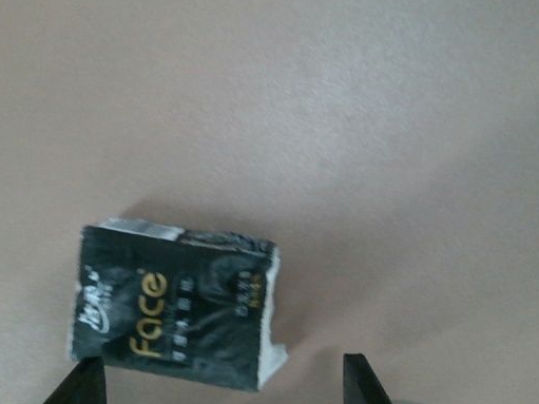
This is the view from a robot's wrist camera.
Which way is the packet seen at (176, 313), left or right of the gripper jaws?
Left!
